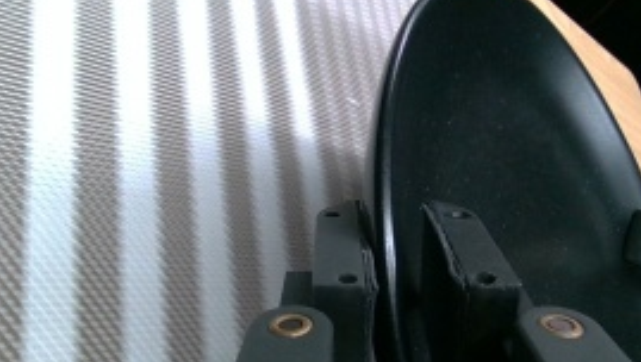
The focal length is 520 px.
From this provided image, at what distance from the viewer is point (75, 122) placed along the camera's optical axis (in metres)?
0.146

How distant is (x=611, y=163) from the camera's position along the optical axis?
0.225 m

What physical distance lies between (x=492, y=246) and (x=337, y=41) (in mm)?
176

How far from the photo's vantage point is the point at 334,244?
90 mm

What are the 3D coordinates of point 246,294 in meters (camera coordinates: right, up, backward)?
(-0.023, -0.036, -0.161)

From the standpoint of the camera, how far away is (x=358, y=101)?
23.9 cm

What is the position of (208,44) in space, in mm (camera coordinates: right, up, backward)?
(-40, 49, -190)

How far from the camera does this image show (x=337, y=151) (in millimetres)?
216

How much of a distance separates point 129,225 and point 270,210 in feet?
0.163

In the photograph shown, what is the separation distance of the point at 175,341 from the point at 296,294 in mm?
71

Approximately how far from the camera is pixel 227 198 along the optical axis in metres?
0.170

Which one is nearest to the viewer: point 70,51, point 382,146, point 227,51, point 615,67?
point 382,146

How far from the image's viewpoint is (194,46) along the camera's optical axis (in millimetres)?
185

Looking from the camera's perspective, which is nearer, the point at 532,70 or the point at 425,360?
the point at 425,360

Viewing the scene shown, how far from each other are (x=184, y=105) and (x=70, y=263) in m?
0.064

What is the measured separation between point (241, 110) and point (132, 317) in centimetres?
8.4

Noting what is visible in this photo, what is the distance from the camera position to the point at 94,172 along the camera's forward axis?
14.4 cm

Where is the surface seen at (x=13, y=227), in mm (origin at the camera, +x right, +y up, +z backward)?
(-73, -11, -126)

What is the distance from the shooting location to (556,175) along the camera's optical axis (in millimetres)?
217

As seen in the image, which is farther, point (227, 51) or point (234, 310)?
point (227, 51)

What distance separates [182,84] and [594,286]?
18.1cm

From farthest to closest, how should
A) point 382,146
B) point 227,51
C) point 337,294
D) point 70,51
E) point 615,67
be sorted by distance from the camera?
point 615,67
point 227,51
point 70,51
point 382,146
point 337,294

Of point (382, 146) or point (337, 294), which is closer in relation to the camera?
point (337, 294)
